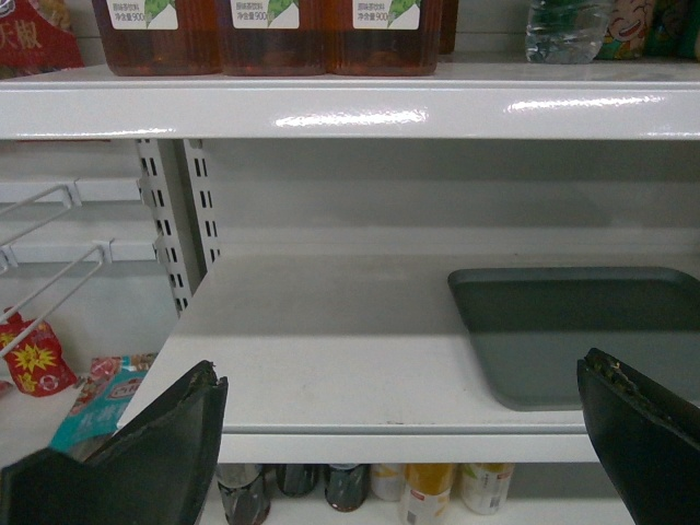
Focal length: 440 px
[request] Point (x=238, y=106) or point (x=427, y=408): which one is nearer the camera?
[reply] point (x=238, y=106)
[request] Point (x=23, y=186) or point (x=394, y=24): which one is nearer the camera?
[reply] point (x=394, y=24)
[request] Point (x=671, y=278) or point (x=263, y=125): which one is nearer the camera?
[reply] point (x=263, y=125)
[request] what is distance of point (x=310, y=104) to the camera
Report lengths in m. Number only.
[reply] 0.255
[request] What's the straight distance from point (x=263, y=125) over to point (x=671, y=278), in m? Number only.
[reply] 0.615
[request] How far from point (x=310, y=104) is point (x=238, y=106), in m? Number only.
[reply] 0.041
